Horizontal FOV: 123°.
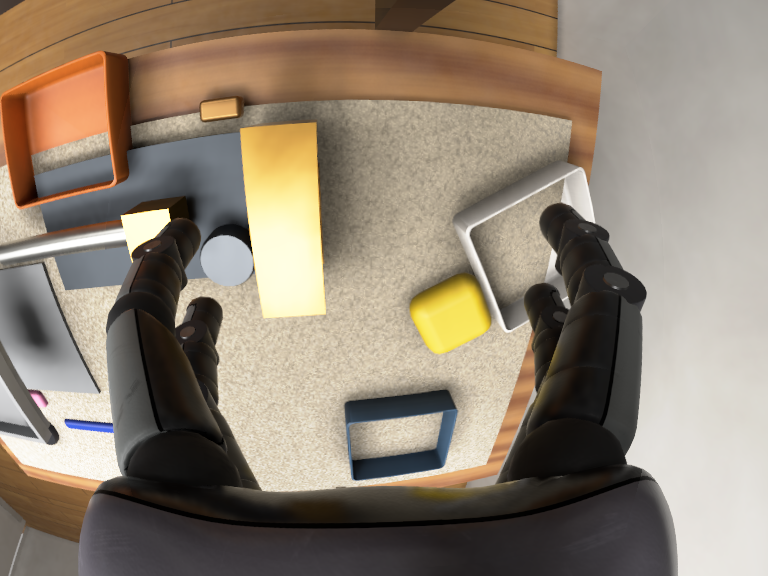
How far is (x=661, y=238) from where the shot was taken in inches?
28.22

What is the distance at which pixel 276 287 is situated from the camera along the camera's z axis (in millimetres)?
234

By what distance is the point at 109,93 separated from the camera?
18.1 cm

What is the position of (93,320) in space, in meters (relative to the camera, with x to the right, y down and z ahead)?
(-0.313, 0.035, 0.294)

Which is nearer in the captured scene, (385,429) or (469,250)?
(469,250)

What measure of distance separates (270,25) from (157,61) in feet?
2.888

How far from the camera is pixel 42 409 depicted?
336mm

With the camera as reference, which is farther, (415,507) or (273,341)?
(273,341)

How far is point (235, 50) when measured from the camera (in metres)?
0.218

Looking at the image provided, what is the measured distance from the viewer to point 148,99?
22.0cm

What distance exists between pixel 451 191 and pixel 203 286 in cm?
24.1

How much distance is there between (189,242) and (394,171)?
20.4 centimetres

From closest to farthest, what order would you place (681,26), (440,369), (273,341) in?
(273,341) → (440,369) → (681,26)

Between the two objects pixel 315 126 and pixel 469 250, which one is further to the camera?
pixel 469 250

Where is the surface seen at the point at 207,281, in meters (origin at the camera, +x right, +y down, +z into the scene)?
(-0.162, -0.006, 0.301)

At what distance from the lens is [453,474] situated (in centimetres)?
53.9

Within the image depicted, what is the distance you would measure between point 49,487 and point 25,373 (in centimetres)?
313.3

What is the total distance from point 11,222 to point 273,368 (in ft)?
1.123

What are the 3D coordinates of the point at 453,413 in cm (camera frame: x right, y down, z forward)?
(8.3, 14.9, 40.1)

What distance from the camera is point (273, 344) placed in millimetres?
345

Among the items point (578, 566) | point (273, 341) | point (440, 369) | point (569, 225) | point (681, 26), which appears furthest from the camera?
point (681, 26)

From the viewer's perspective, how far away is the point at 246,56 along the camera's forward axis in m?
0.223

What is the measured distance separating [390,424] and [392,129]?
344 mm
